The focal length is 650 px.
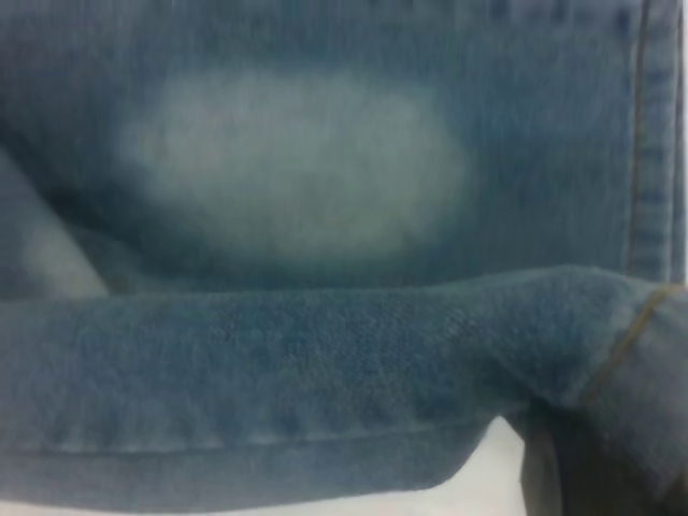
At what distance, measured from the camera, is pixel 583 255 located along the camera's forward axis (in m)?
0.302

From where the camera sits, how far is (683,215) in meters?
0.298

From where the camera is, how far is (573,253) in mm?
302

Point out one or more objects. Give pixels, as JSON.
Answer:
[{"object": "leg", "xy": [302, 345]}]
